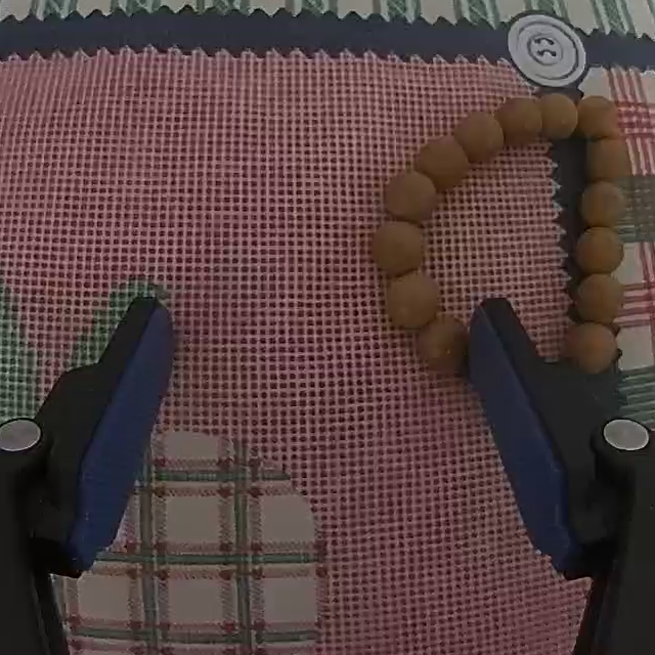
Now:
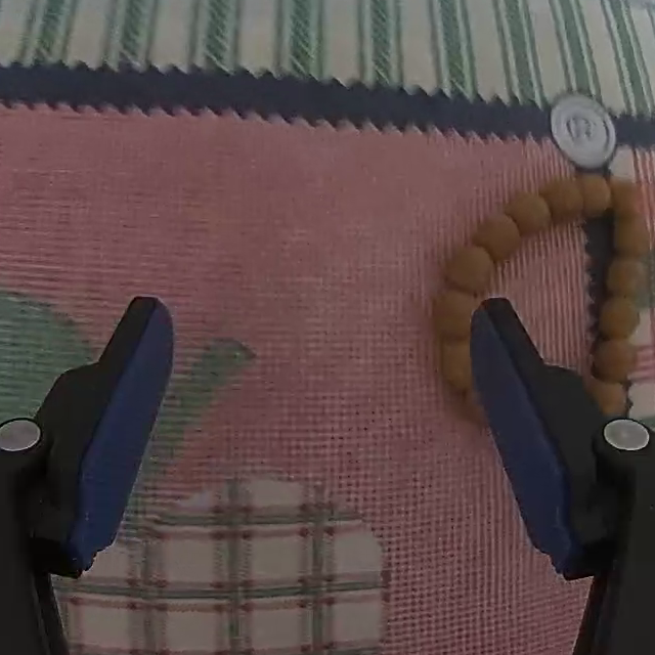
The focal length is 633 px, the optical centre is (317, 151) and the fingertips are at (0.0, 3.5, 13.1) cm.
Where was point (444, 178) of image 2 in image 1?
[383, 103]
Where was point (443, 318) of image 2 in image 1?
[383, 251]
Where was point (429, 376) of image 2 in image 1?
[367, 314]
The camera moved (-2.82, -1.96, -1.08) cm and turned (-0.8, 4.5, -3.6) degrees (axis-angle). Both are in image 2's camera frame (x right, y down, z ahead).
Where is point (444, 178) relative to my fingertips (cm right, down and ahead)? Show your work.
In image 1: (383, 103)
Lens distortion: small
With the camera's turn undone = (383, 103) rotated by (0.8, -4.5, 3.6) degrees = (336, 97)
Parallax in x = 336 - 444 = -108 px
Pixels from centre = 336 - 317 = 19 px
Depth = (focal length × move right - pixels from centre × move ahead) / parallax = (633 × (-2.82) - 19 × (-1.08)) / (-108) = (-1785.06 - (-20.52)) / (-108) = -1764.54 / (-108) = 16.3 cm
Right of the camera = (x - centre x) × depth / focal length = (444 - 317) × 16.3 / 633 = 3.3 cm
Down from the camera = (y - centre y) × depth / focal length = (178 - 151) × 16.3 / 633 = 0.7 cm
From the fingertips = (right, down, depth) - fingertips = (3.3, 0.7, 16.3) - (0.0, 3.5, 13.1) = (3.3, -2.8, 3.2) cm
If I closed now, would that point be between the fingertips? no
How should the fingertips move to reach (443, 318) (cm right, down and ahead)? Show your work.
In image 1: (383, 251)
Lens distortion: small
With the camera's turn undone = (383, 251) rotated by (0.8, -4.5, 3.6) degrees = (327, 244)
Parallax in x = 327 - 443 = -116 px
Pixels from centre = 327 - 317 = 10 px
Depth = (focal length × move right - pixels from centre × move ahead) / parallax = (633 × (-2.82) - 10 × (-1.08)) / (-116) = (-1785.06 - (-10.8)) / (-116) = -1774.26 / (-116) = 15.3 cm
Right of the camera ≈ 3.2 cm
Down from the camera ≈ 4.2 cm
From the fingertips = (right, down, depth) - fingertips = (3.2, 4.2, 15.3) - (0.0, 3.5, 13.1) = (3.2, 0.7, 2.2) cm
If I closed now, would that point be between the fingertips? no
